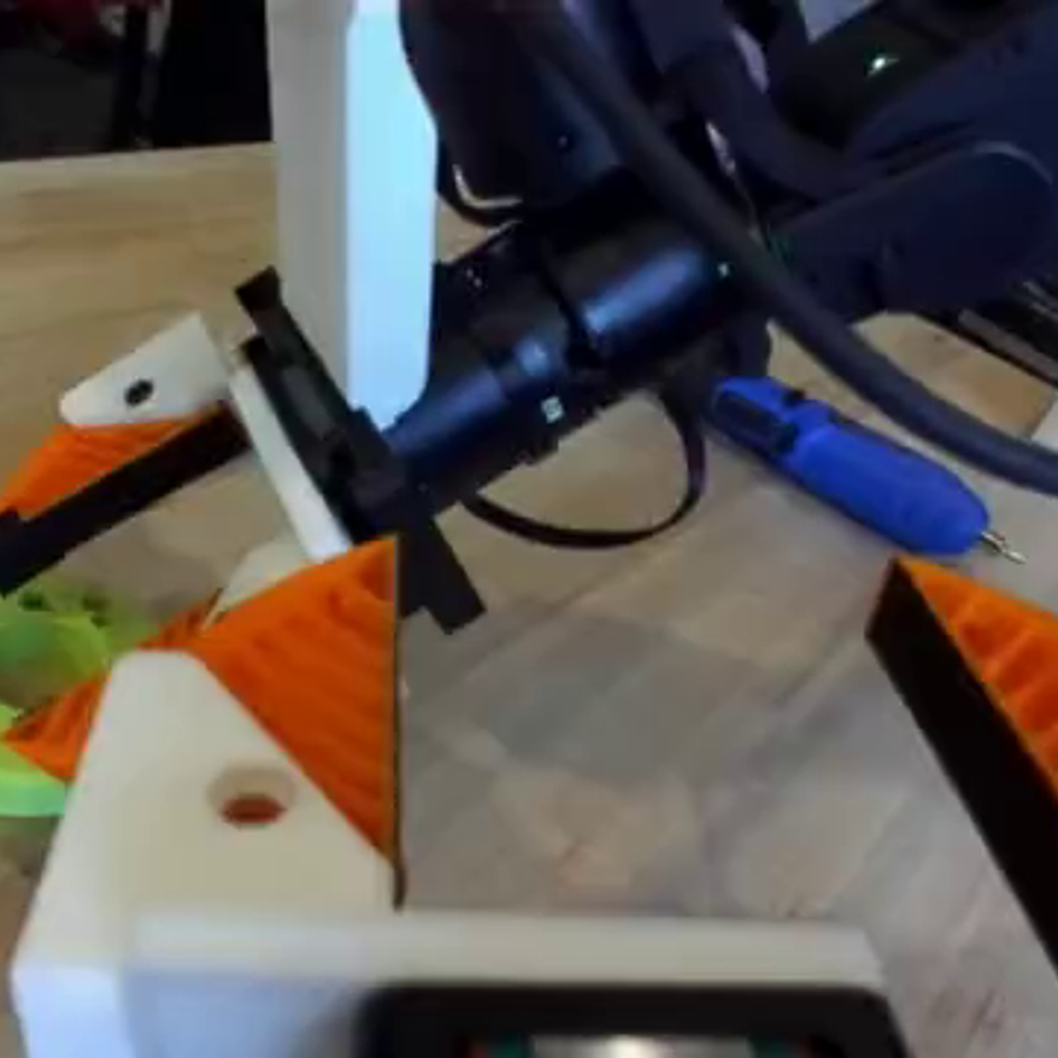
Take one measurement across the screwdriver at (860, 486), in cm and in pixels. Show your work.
Real span: about 4.5 cm
Opposite edges: (844, 513), (889, 440)
Span in the image = sqrt((889 - 844)^2 + (513 - 440)^2) = 86 px
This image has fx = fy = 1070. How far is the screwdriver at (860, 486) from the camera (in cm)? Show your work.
Distance = focal length * real span / span in the image = 1070 * 4.5 / 86 = 56.0 cm
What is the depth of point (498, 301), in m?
0.28
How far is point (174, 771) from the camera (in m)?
0.11
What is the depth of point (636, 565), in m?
0.51
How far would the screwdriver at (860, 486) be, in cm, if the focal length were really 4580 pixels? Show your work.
Distance = focal length * real span / span in the image = 4580 * 4.5 / 86 = 239.7 cm
